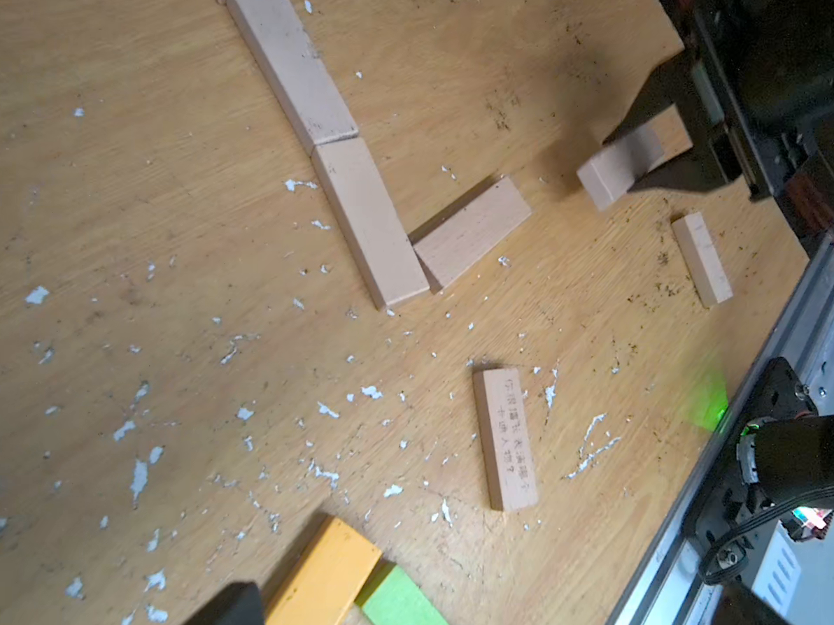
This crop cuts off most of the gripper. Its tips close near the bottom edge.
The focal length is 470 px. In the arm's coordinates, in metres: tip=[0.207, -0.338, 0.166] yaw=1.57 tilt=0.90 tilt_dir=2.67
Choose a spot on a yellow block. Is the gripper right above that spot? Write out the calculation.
Yellow block: pixel (308, 609)
Going straight down, the gripper lands at: (322, 546)
Gap right in the image ≈ -0.003 m
Gap up in the image ≈ -0.024 m
Image right, in the arm's axes = (cos(yaw), sin(yaw)) = (cos(1.57), sin(1.57)) = (0.001, 1.000)
Image up, in the arm's axes = (-sin(yaw), cos(yaw)) = (-1.000, 0.001)
Move = gap right × image right + gap up × image up = -0.003 × (0.001, 1.000) + (-0.024) × (-1.000, 0.001) = (0.024, -0.003) m
Target = tip + move = (0.207, -0.338) + (0.024, -0.003) = (0.231, -0.341) m
Length of the move = √(0.024² + (-0.003)²) = 0.024 m
Lined up (within 0.02 m)? 0.024 ≥ 0.02, so no
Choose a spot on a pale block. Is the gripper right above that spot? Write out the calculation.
Pale block: pixel (345, 167)
Going straight down, the gripper lands at: (322, 546)
Gap right in the image ≈ -0.005 m (measured parallel to the ground, though from here the point appears right of the landing spot)
Gap up in the image ≈ 0.182 m
Image right, in the arm's axes = (cos(yaw), sin(yaw)) = (cos(1.57), sin(1.57)) = (0.001, 1.000)
Image up, in the arm's axes = (-sin(yaw), cos(yaw)) = (-1.000, 0.001)
Move = gap right × image right + gap up × image up = -0.005 × (0.001, 1.000) + 0.182 × (-1.000, 0.001) = (-0.182, -0.005) m
Target = tip + move = (0.207, -0.338) + (-0.182, -0.005) = (0.025, -0.343) m
Length of the move = √((-0.182)² + (-0.005)²) = 0.182 m
Lined up (within 0.02 m)? 0.182 ≥ 0.02, so no
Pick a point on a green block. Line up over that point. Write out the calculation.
Green block: pixel (392, 601)
Going straight down, the gripper lands at: (322, 546)
Gap right in the image ≈ 0.035 m
Gap up in the image ≈ -0.024 m
Image right, in the arm's axes = (cos(yaw), sin(yaw)) = (cos(1.57), sin(1.57)) = (0.001, 1.000)
Image up, in the arm's axes = (-sin(yaw), cos(yaw)) = (-1.000, 0.001)
Move = gap right × image right + gap up × image up = 0.035 × (0.001, 1.000) + (-0.024) × (-1.000, 0.001) = (0.024, 0.035) m
Target = tip + move = (0.207, -0.338) + (0.024, 0.035) = (0.231, -0.303) m
Length of the move = √(0.024² + 0.035²) = 0.042 m
Lined up already (within 0.02 m)? 0.042 ≥ 0.02, so no
